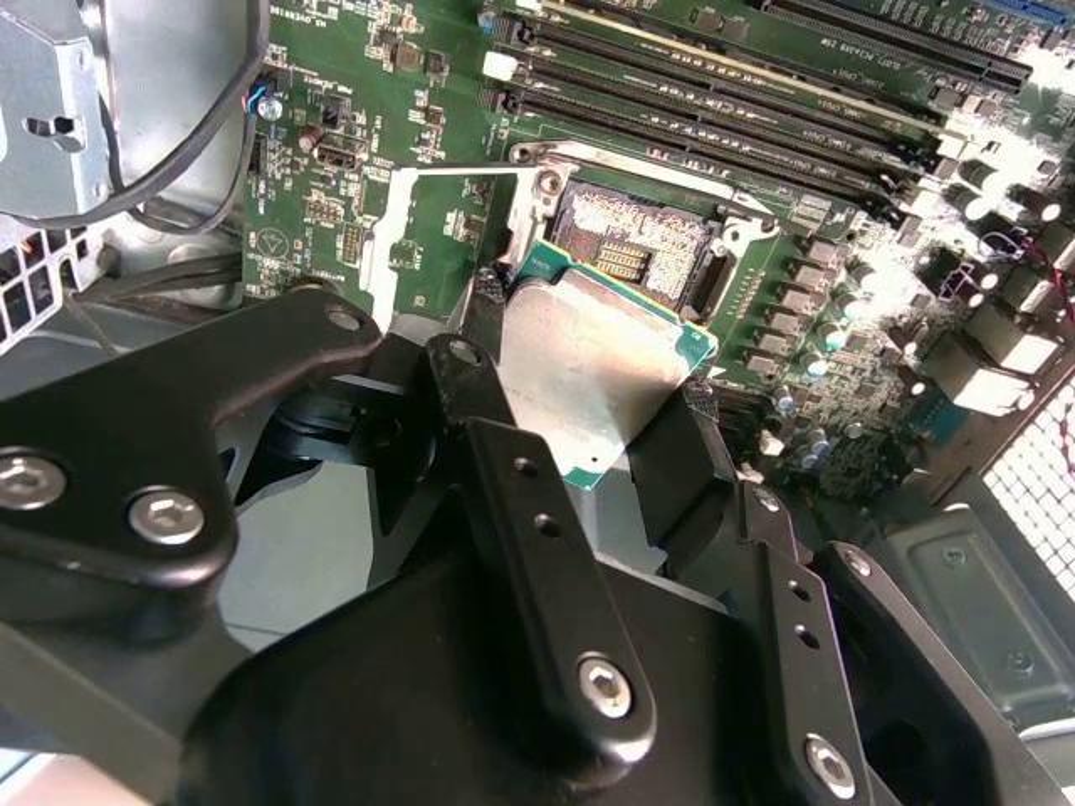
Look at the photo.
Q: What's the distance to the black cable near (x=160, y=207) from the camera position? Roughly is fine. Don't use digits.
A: twenty-six centimetres
